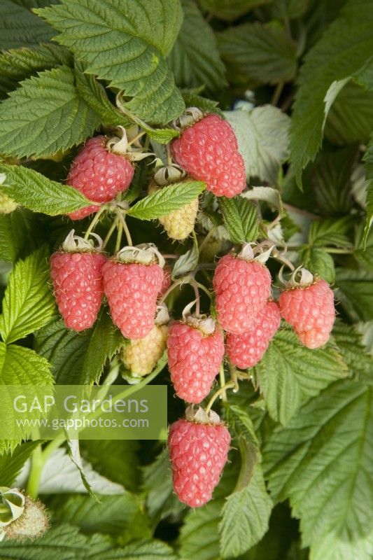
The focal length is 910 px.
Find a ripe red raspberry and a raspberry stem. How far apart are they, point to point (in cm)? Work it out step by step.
Ripe red raspberry: pixel (197, 457), depth ≈ 25.7 cm
Raspberry stem: pixel (222, 382), depth ≈ 27.5 cm
Offset across the image ≈ 2.1 cm
Depth offset = 27.5 - 25.7 = 1.8 cm
Distance = √(offset across the image² + depth offset²) = √(2.1² + 1.8²) = 2.8 cm
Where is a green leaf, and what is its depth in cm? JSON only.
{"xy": [245, 492], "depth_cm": 29.4}
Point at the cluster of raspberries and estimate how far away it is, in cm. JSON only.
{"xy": [154, 280], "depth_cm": 24.6}
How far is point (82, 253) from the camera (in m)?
0.253
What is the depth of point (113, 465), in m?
0.317
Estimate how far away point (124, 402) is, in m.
0.295
